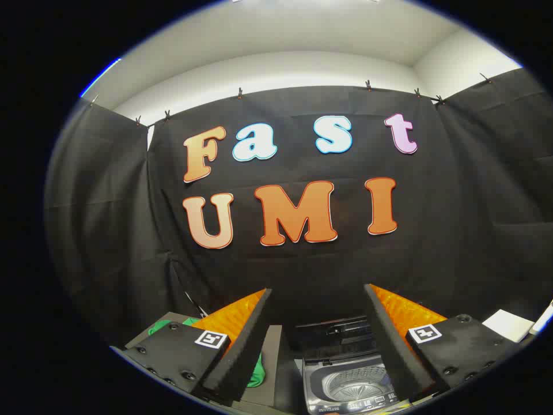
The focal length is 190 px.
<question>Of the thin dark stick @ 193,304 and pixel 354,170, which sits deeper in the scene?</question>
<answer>thin dark stick @ 193,304</answer>
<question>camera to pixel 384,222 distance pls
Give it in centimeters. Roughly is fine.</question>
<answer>83</answer>
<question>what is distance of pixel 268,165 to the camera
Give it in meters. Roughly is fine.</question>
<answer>0.96</answer>
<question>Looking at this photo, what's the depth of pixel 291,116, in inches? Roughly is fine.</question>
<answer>38</answer>
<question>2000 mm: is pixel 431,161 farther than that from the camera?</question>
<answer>No</answer>
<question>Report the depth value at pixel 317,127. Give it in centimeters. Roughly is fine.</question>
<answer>93</answer>
